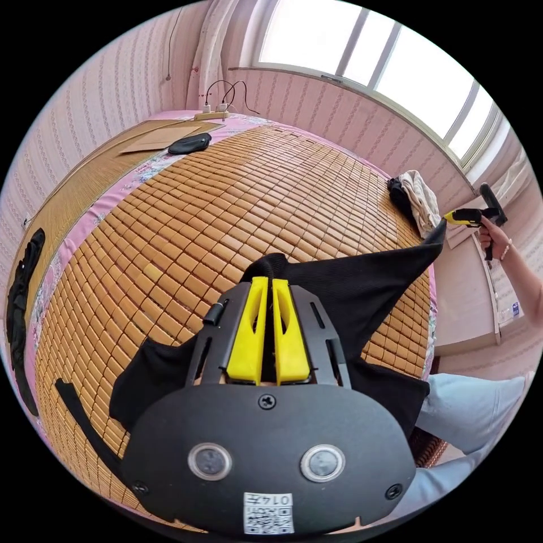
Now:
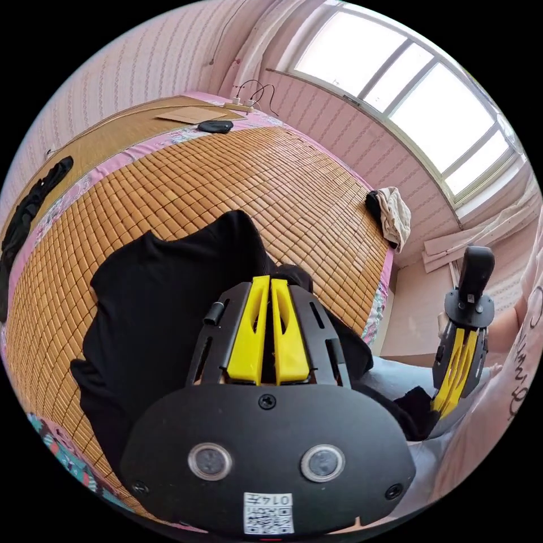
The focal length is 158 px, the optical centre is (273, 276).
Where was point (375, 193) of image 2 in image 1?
[398, 183]
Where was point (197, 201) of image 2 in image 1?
[192, 270]
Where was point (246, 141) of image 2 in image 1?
[233, 152]
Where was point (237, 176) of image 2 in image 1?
[237, 209]
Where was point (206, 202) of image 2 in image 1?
[205, 270]
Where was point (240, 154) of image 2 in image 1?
[230, 174]
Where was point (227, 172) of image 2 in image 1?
[220, 206]
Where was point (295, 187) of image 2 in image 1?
[316, 203]
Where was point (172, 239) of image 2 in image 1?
[178, 347]
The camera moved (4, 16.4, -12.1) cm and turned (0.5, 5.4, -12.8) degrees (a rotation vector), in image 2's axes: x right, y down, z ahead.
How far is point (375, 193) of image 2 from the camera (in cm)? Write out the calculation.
Same point in image 1: (398, 183)
Lens distortion: too large to triangulate
Depth by eye ≈ 65.3 cm
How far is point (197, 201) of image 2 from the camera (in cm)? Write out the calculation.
Same point in image 1: (192, 270)
Lens distortion: too large to triangulate
Depth by eye ≈ 37.9 cm
